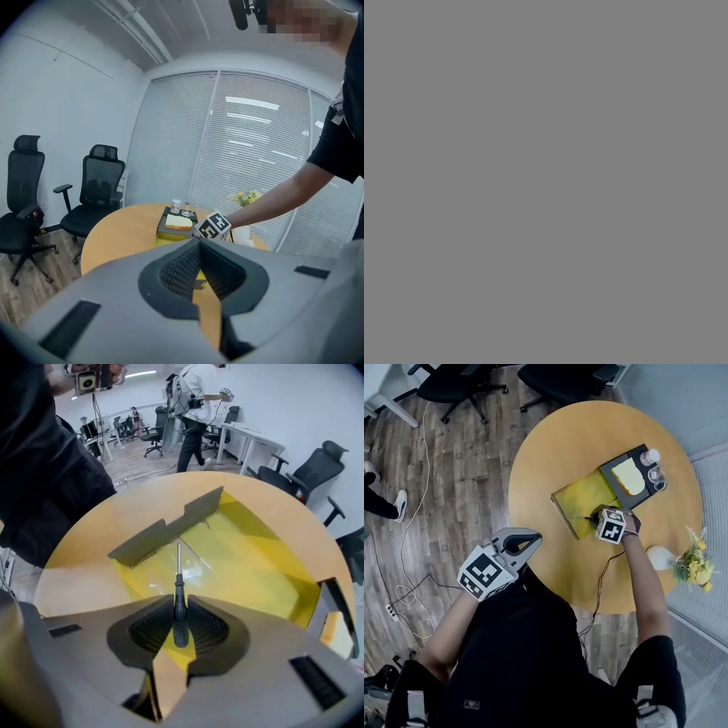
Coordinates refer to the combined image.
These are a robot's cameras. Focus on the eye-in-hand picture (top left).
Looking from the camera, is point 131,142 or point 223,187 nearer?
point 223,187

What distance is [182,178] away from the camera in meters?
1.18

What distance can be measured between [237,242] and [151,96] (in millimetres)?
1976

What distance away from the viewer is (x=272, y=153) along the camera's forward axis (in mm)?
765

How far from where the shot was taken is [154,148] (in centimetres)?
133.4

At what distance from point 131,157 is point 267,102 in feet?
6.00

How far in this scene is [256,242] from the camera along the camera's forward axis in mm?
545

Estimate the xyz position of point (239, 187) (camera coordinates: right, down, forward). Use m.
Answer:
(0.536, 0.057, 0.921)

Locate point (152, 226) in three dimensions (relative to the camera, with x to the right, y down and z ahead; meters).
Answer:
(-0.169, 0.248, 0.577)

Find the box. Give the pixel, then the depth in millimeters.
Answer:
(165, 232), 461 millimeters

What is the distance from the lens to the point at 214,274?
7.1cm

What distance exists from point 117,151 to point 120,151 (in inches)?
16.39

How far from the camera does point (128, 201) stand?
160.7cm

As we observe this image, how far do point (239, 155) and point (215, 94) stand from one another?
2.457ft

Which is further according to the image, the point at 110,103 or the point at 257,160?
the point at 110,103

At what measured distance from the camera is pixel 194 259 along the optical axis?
0.09 meters

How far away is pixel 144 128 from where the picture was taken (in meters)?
1.41

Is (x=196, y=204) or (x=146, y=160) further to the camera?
(x=146, y=160)
